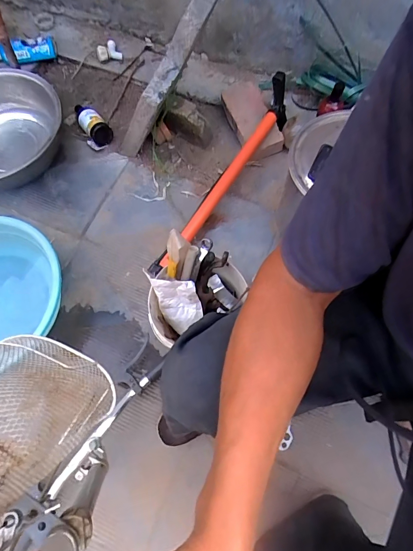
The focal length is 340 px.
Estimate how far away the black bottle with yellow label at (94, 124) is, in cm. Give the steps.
Edge pixels: (78, 104), (100, 149)
True span: about 15.4 cm
Apparent span = sqrt((100 - 78)^2 + (149 - 104)^2) = 50 px
Distance from the camera = focal length * true span / apparent span = 340 * 15.4 / 50 = 104.7 cm
